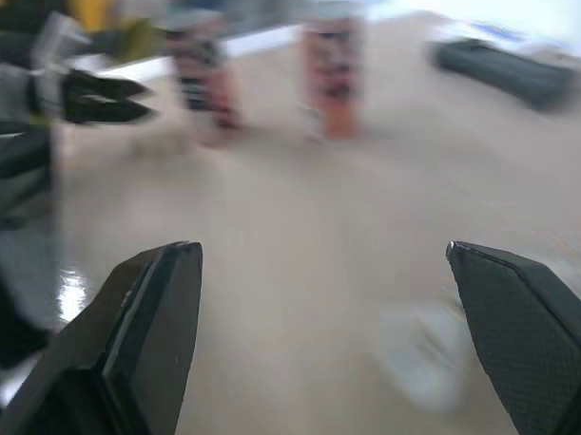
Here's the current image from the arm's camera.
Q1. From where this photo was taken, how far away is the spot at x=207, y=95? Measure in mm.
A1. 443

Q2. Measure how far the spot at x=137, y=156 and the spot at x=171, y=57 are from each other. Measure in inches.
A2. 5.4

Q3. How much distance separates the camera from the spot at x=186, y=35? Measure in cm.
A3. 39.6

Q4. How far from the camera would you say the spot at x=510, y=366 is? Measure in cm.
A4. 7.5

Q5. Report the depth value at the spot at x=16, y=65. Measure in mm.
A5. 402

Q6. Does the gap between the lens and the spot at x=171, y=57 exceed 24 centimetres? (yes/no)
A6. yes

